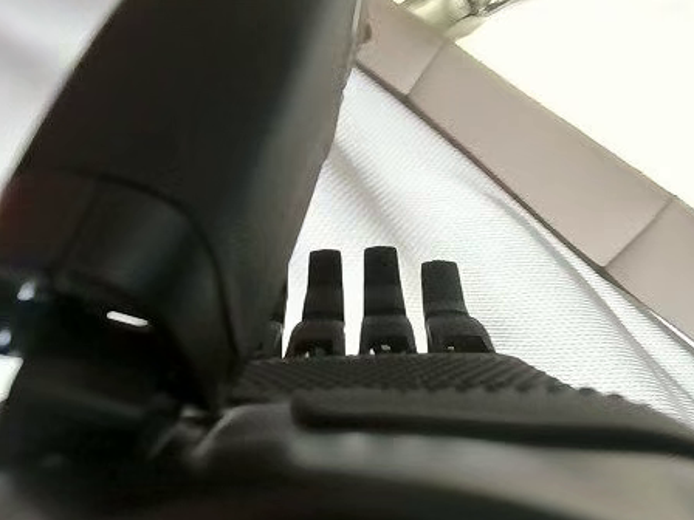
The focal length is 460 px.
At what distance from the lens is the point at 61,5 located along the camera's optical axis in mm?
315

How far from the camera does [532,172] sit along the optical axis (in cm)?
43.7

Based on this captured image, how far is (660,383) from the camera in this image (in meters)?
0.36

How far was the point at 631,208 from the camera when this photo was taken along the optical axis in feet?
1.52

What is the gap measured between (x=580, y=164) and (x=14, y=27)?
1.582ft

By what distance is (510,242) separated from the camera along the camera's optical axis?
0.35m

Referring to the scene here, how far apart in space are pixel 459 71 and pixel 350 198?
19.1 centimetres

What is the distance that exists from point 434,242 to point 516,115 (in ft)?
0.61

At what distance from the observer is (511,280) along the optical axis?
343mm

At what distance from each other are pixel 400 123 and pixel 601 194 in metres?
0.23

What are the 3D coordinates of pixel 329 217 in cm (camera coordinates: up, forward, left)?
(2.9, 31.2, 1.2)

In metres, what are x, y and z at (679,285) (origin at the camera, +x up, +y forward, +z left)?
(-0.024, 0.476, -0.321)

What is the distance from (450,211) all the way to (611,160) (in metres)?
0.22

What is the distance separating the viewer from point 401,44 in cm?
41.3

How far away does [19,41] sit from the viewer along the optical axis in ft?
1.02

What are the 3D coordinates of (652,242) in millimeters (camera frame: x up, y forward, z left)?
(18, 469, -293)

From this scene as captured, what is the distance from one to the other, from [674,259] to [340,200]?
0.36 metres

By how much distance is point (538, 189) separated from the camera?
43.7 cm
